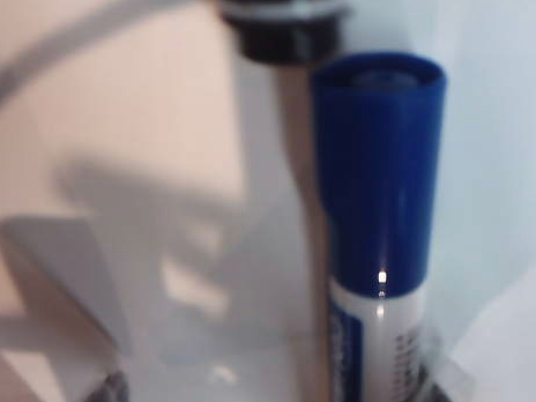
(1) sideways offset the blue marker at (x=381, y=239) vs gripper
I need it in cm. Just the number. Count left as positive.
Solution: -1.7
